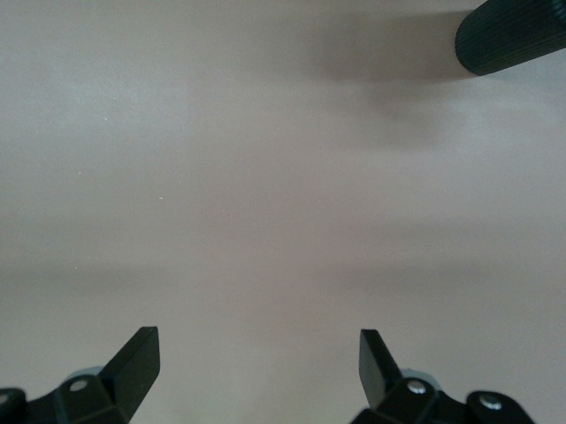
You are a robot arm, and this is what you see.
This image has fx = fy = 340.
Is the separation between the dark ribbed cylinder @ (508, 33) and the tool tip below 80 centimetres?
yes

